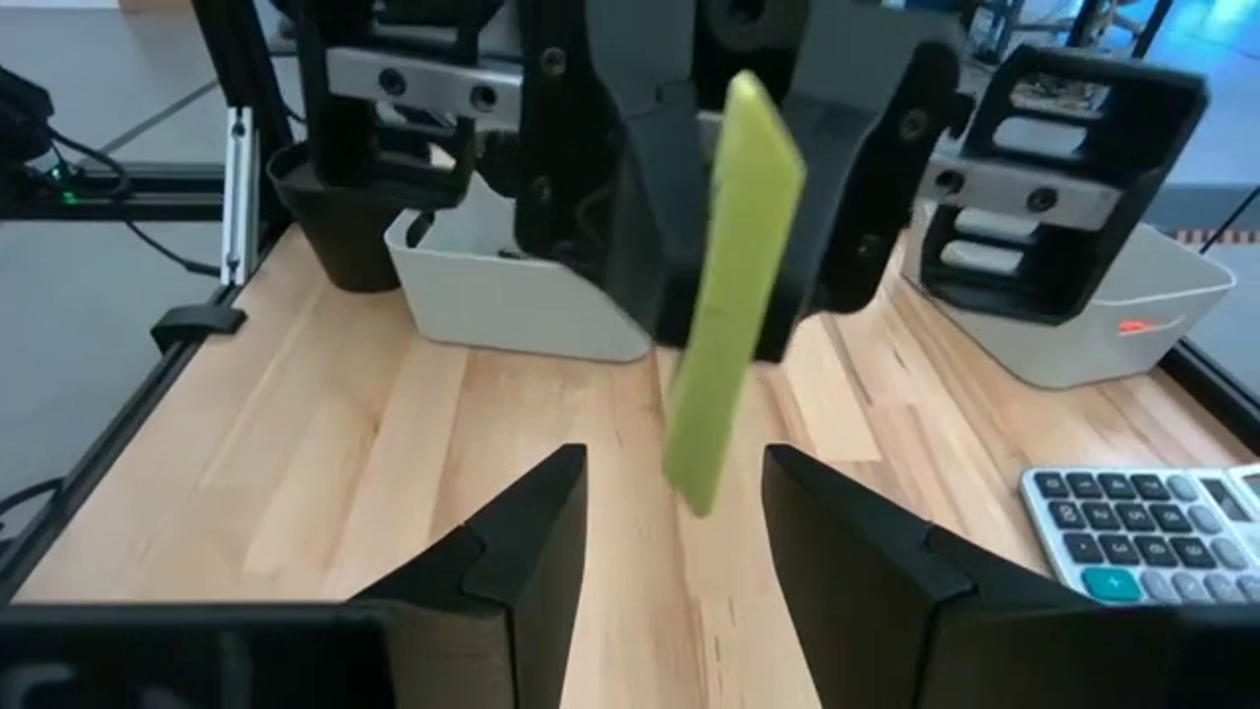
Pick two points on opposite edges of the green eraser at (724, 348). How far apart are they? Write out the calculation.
Actual size ≈ 4.9 cm
Edge pixels: (693, 510), (772, 104)
Size in pixels = √((772 − 693)² + (510 − 104)²) = 414 px
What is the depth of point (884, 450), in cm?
41.0
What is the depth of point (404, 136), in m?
0.155
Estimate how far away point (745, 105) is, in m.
0.062
